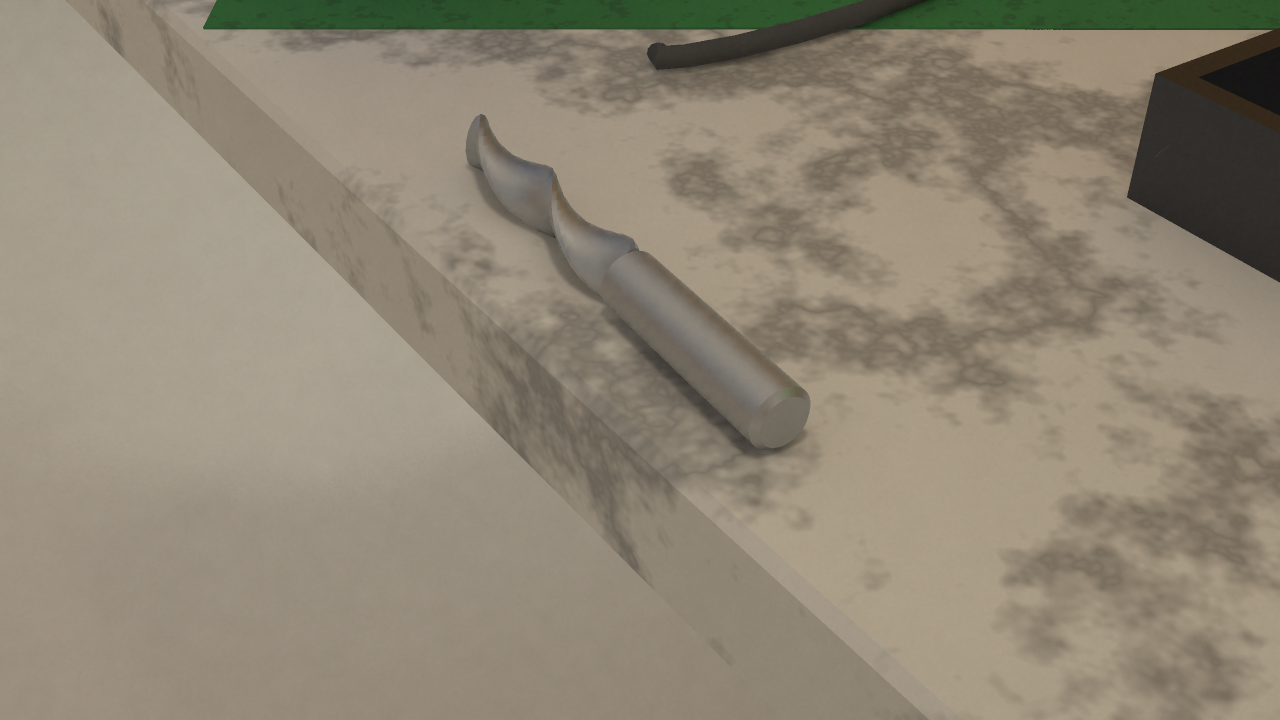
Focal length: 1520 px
**Tell me the distance from the viewpoint to point (39, 589). Measure in m.**
1.147m

**Tell me the distance from the viewpoint to point (499, 166). Measure in m.**
0.281m

**Tell me the distance from the viewpoint to point (740, 402). Measure in m.**
0.225m

**Tell me the distance from the viewpoint to point (741, 694). Measure in m.**
1.070m

**Tell me the distance from the viewpoint to point (1204, 229). Measure in m.**
0.276m

